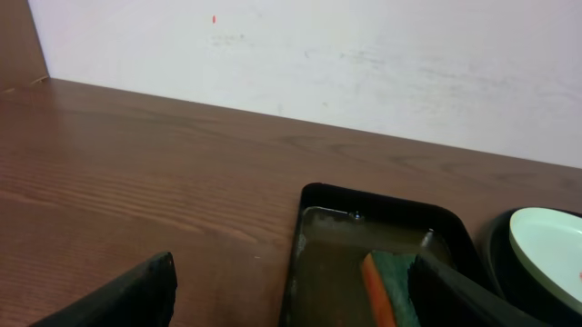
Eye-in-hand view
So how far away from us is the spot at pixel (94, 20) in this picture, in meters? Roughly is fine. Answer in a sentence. The camera sees the spot at pixel (94, 20) at a depth of 0.55 m.
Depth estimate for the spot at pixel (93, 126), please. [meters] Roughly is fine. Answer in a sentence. From the lens, the spot at pixel (93, 126) is about 0.47 m away.
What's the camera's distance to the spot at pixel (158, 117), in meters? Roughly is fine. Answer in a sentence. Along the camera's viewing axis, the spot at pixel (158, 117) is 0.53 m out.
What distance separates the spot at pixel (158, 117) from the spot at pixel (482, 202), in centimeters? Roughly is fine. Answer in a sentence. The spot at pixel (158, 117) and the spot at pixel (482, 202) are 56 cm apart.
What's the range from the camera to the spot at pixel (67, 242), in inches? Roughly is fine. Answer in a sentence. The range from the camera to the spot at pixel (67, 242) is 11 in.
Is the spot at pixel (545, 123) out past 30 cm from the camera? Yes.
